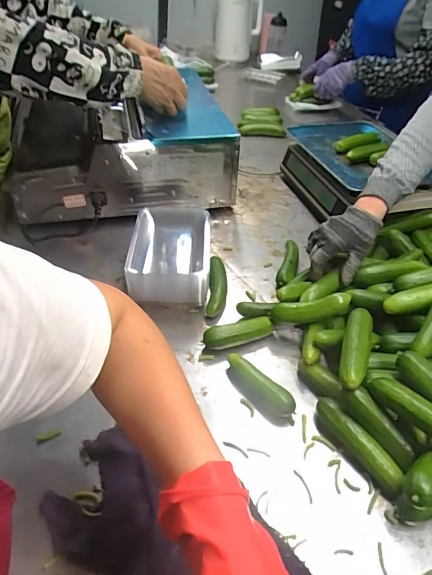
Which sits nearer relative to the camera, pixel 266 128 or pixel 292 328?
pixel 292 328

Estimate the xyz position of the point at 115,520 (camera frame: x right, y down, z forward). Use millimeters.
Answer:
(-101, 236, 417)

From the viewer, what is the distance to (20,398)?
27.1cm

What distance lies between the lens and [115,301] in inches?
14.36

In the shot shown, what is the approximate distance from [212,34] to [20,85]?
6.598ft

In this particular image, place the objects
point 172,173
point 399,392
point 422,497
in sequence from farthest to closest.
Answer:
point 172,173
point 399,392
point 422,497

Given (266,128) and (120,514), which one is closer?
(120,514)

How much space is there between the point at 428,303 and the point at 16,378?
1.699ft

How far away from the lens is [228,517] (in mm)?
264

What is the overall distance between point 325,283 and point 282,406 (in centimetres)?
21.5

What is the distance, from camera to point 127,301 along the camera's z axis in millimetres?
369

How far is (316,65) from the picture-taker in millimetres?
1510

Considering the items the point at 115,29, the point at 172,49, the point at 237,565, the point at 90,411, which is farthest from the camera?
the point at 172,49

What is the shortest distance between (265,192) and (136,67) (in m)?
0.390

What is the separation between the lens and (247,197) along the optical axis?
966mm

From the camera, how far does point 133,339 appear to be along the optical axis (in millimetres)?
347

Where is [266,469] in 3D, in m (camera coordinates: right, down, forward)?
(0.058, 0.209, 0.473)

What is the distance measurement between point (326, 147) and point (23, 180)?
25.88 inches

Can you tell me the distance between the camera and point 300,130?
39.92 inches

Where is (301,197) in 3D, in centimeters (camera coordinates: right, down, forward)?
(19.6, -20.6, 94.5)

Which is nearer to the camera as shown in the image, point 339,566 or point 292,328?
point 339,566

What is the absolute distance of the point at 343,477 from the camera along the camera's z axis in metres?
0.471
